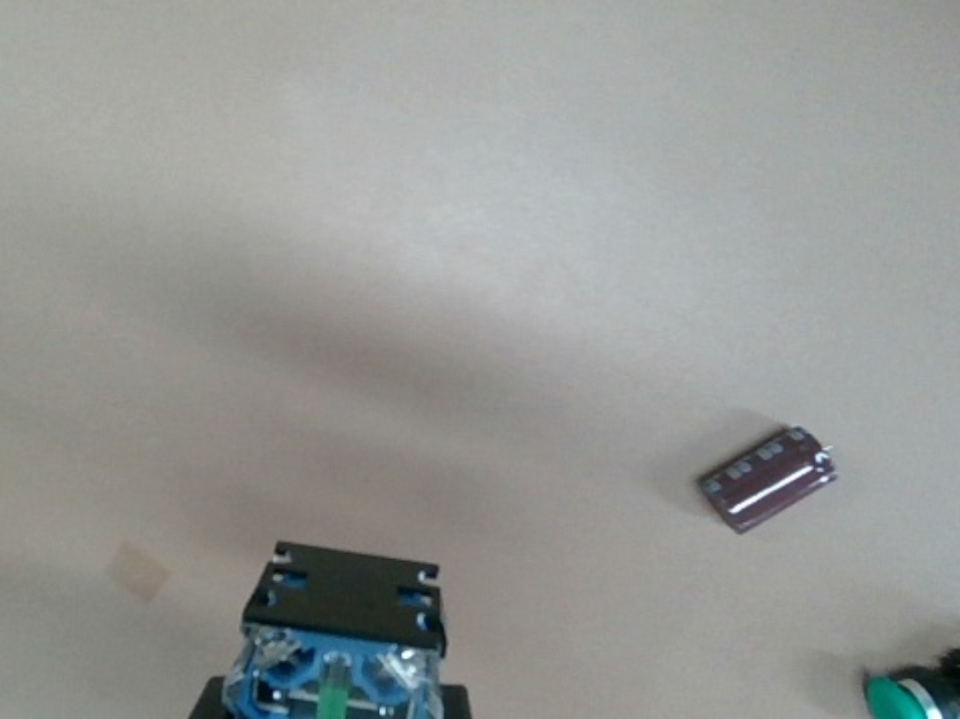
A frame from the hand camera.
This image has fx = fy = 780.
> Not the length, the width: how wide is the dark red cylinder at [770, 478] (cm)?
3.3 cm
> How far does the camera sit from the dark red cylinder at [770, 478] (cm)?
35.4 cm
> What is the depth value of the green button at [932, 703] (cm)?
37.2 cm
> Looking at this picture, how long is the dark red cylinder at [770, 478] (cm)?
5.6 cm
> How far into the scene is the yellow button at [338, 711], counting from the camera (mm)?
129 mm
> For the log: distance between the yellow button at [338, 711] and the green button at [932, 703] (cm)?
37.2 cm
